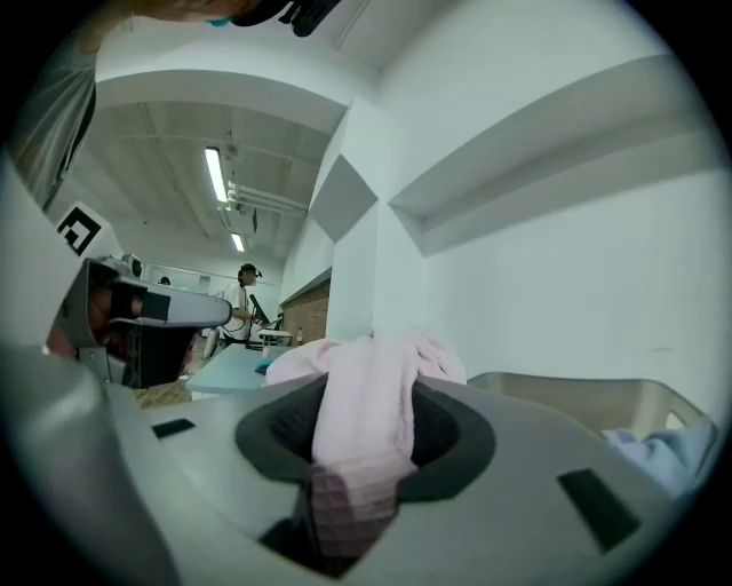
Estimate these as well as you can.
What's the z-distance of the point at (323, 264) from the camera in centimetres? Number only. -> 117.1
Does the camera see the point at (405, 183) at a greater distance than the point at (348, 192)? -> no
What is the distance between the camera and the point at (232, 181) in centimetres? Number only. -> 195.0
Checking: how far is the point at (408, 285) from my camera right now in centimetres? Number only. -> 52.0
